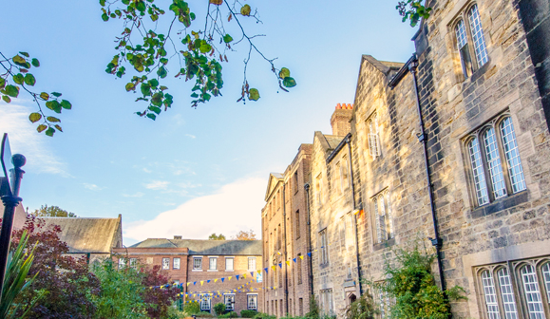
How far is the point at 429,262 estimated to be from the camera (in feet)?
31.0

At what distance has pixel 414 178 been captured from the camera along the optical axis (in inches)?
414

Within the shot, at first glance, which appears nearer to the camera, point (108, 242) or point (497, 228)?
point (497, 228)

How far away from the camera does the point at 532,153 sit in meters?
6.81

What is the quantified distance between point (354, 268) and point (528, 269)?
7.53 metres

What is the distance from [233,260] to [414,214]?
40739 millimetres

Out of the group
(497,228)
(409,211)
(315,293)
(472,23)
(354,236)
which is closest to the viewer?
(497,228)

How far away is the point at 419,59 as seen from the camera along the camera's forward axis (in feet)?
35.1

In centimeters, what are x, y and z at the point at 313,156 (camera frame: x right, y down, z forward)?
(204, -13, 2098)

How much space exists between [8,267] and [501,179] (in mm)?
8861

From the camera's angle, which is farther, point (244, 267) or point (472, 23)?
point (244, 267)

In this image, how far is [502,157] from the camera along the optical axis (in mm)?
7716

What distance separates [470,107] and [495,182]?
1662 mm

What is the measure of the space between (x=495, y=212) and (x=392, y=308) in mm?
3652

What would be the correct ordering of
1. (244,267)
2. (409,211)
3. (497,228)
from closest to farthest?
1. (497,228)
2. (409,211)
3. (244,267)

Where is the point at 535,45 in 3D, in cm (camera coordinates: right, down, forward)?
(184, -80, 288)

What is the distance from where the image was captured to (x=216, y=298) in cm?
4554

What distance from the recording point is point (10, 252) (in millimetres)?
7714

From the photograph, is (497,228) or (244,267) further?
(244,267)

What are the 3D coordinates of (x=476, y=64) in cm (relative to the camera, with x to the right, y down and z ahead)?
(433, -203, 872)

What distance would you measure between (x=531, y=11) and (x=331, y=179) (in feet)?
49.4

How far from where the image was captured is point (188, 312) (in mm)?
39392

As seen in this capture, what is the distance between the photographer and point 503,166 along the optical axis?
767 cm
